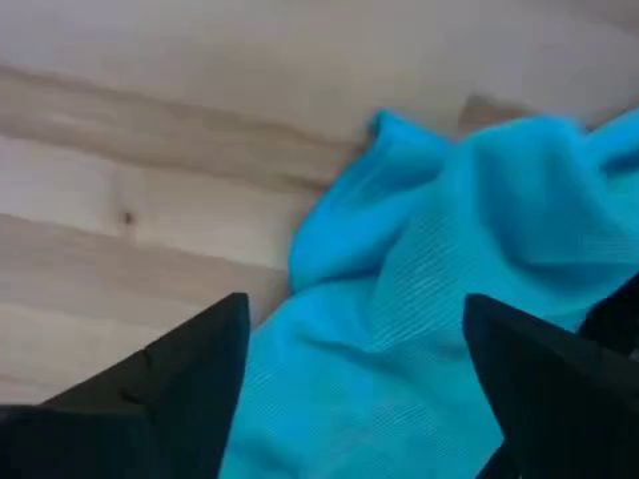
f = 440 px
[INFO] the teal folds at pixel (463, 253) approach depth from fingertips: 3.4 centimetres
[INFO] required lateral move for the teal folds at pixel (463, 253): right
